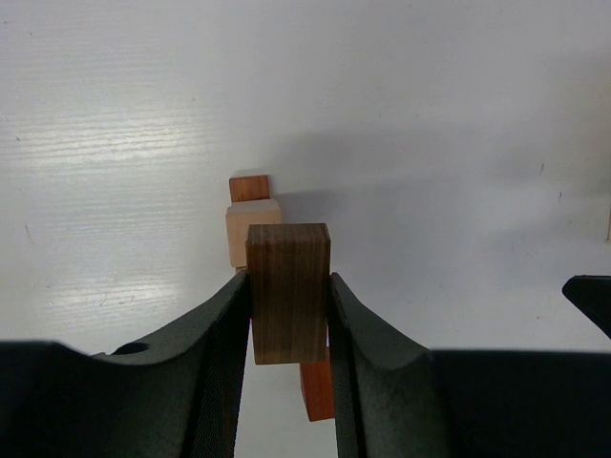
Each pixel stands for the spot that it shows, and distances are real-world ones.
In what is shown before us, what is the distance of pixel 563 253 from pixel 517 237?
0.056 m

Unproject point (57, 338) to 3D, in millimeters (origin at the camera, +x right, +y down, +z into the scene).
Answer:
(-201, 87, 302)

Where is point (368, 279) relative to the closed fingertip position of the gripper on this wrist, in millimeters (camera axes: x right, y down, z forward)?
(63, 25, 186)

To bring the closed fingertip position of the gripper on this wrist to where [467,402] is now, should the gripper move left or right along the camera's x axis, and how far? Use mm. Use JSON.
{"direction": "right", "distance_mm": 20}

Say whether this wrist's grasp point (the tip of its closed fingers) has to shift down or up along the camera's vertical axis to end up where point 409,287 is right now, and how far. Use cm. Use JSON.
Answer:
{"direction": "down", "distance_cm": 3.4}

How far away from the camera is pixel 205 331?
3.32 inches

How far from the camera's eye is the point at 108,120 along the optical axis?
0.901 feet

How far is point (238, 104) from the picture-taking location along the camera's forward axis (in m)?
0.287

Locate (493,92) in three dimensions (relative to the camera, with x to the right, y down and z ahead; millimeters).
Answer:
(161, -119, 316)

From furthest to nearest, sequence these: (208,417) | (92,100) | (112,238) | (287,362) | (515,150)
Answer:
1. (515,150)
2. (112,238)
3. (92,100)
4. (287,362)
5. (208,417)

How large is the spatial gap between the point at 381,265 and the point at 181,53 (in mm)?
235

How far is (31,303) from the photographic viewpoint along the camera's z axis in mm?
293

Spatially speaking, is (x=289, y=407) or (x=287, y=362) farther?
(x=289, y=407)

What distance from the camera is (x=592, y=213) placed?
1.174ft

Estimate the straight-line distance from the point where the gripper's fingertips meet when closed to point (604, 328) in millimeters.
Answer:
174

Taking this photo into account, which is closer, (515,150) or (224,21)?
(224,21)

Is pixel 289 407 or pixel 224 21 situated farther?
pixel 289 407

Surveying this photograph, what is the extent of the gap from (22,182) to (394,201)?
292 millimetres

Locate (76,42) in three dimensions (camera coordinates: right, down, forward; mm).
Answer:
(-160, -134, 261)

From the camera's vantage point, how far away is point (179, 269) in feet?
1.005

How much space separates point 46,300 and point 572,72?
1.581 ft

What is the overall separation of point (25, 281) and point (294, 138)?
24.0 cm

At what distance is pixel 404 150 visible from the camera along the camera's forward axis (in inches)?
12.40

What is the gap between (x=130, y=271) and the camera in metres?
0.300

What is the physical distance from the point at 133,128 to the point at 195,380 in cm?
25.4

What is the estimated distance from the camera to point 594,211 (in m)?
0.358

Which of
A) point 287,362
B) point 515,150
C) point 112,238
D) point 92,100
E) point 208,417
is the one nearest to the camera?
point 208,417
